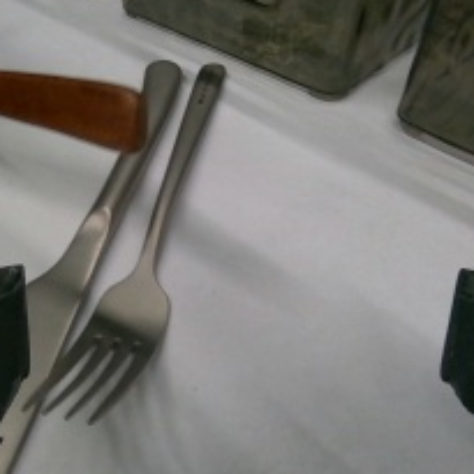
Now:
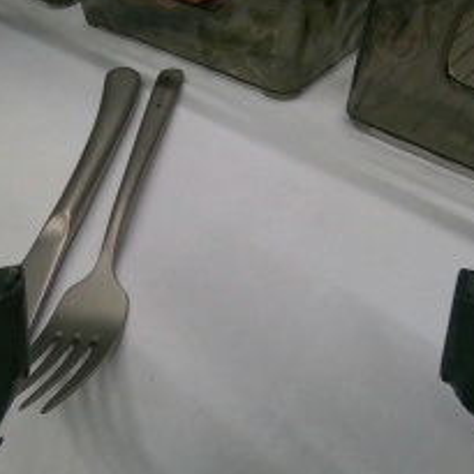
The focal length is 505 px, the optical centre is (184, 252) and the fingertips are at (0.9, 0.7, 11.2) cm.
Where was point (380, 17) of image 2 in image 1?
[443, 17]
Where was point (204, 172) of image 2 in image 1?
[248, 173]
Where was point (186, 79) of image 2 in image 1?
[228, 75]
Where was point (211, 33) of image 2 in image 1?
[257, 28]
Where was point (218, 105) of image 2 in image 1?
[262, 103]
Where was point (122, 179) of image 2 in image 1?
[164, 177]
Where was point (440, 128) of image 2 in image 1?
out of view
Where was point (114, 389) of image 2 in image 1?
[155, 397]
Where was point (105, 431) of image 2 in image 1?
[146, 441]
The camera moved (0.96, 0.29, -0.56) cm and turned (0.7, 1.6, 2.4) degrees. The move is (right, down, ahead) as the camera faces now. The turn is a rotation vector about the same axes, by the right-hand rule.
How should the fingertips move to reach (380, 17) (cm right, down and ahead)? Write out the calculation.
In image 1: (443, 17)
Lens distortion: small
Corrected for the turn = (443, 17) rotated by (-0.7, -1.6, -2.4) degrees = (414, 17)
Disparity in x = 414 - 380 = 34 px
Pixels from centre = 414 - 184 = 230 px
Depth = (focal length * move right - pixels from centre * move ahead) / disparity = (505 * 0.96 - 230 * (-0.56)) / 34 = (484.8 - (-128.8)) / 34 = 613.6 / 34 = 18.0 cm
Right of the camera = (x - centre x) * depth / focal length = (380 - 184) * 18.0 / 505 = 7.0 cm
Down from the camera = (y - centre y) * depth / focal length = (17 - 252) * 18.0 / 505 = -8.4 cm
Offset = (right, down, depth) - fingertips = (7.0, -8.4, 18.0) - (0.9, 0.7, 11.2) = (6.1, -9.1, 6.8) cm
If I closed now, would that point be between the fingertips? no
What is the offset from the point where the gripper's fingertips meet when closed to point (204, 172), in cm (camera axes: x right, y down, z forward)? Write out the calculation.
In image 1: (248, 173)
Lens distortion: small
Corrected for the turn = (248, 173) rotated by (-0.7, -1.6, -2.4) degrees = (230, 177)
Disparity in x = 230 - 204 = 26 px
Pixels from centre = 230 - 184 = 46 px
Depth = (focal length * move right - pixels from centre * move ahead) / disparity = (505 * 0.96 - 46 * (-0.56)) / 26 = (484.8 - (-25.76)) / 26 = 510.56 / 26 = 19.6 cm
Right of the camera = (x - centre x) * depth / focal length = (204 - 184) * 19.6 / 505 = 0.8 cm
Down from the camera = (y - centre y) * depth / focal length = (172 - 252) * 19.6 / 505 = -3.1 cm
Offset = (right, down, depth) - fingertips = (0.8, -3.1, 19.6) - (0.9, 0.7, 11.2) = (-0.1, -3.8, 8.4) cm
If I closed now, would that point be between the fingertips? no
